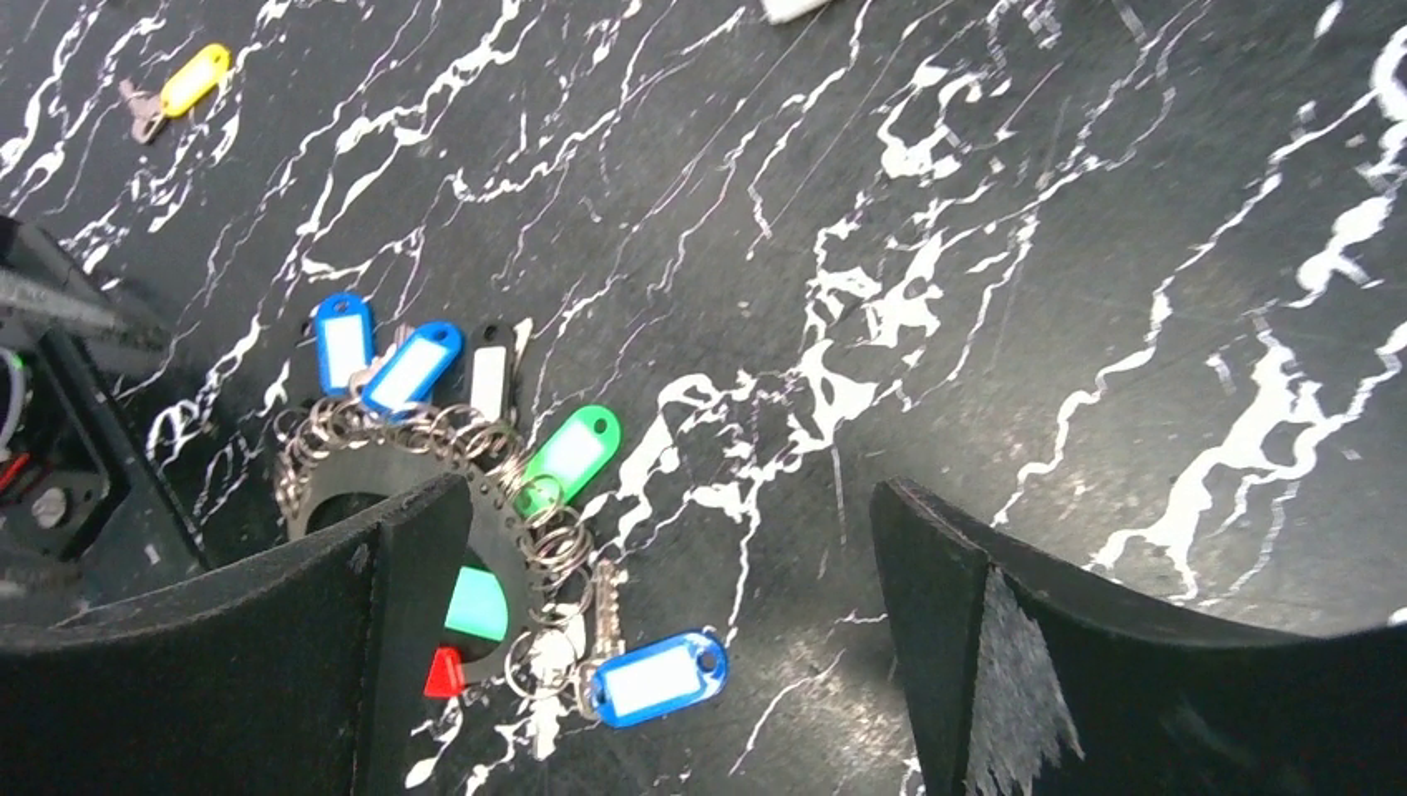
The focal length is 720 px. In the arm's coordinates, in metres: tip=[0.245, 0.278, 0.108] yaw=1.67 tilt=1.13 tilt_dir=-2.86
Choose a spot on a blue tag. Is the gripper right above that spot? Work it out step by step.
Blue tag: pixel (666, 675)
Spot straight below the gripper: (783, 518)
Gap right in the image ≈ -0.040 m
Gap up in the image ≈ -0.049 m
Image right, in the arm's axes = (cos(yaw), sin(yaw)) = (cos(1.67), sin(1.67)) = (-0.099, 0.995)
Image up, in the arm's axes = (-sin(yaw), cos(yaw)) = (-0.995, -0.099)
Move = gap right × image right + gap up × image up = -0.040 × (-0.099, 0.995) + (-0.049) × (-0.995, -0.099) = (0.053, -0.035) m
New position = tip + move = (0.245, 0.278) + (0.053, -0.035) = (0.298, 0.243) m
Length of the move = √(0.053² + (-0.035)²) = 0.064 m
Lined up (within 0.02 m)? 0.064 ≥ 0.02, so no
